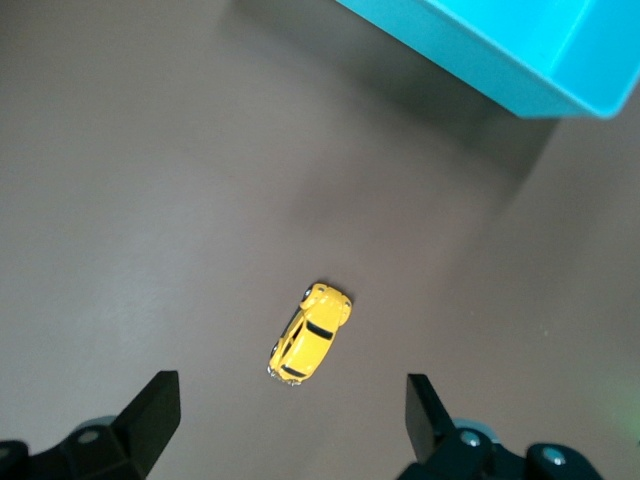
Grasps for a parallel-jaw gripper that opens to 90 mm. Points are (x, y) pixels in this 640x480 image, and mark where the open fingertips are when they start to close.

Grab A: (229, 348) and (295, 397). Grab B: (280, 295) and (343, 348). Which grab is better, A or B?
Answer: B

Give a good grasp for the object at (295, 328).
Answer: [[281, 321], [331, 348]]

